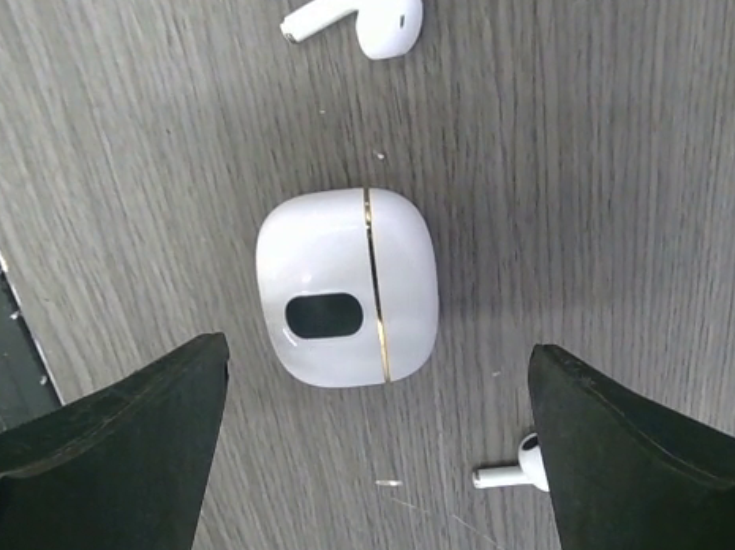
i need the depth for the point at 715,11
14.4 cm from the camera.

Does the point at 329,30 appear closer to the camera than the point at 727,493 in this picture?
Nope.

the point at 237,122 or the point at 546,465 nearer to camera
The point at 546,465 is in front.

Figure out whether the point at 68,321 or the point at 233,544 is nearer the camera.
That's the point at 68,321.

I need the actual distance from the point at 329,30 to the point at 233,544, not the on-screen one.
That's roughly 17.4 cm.

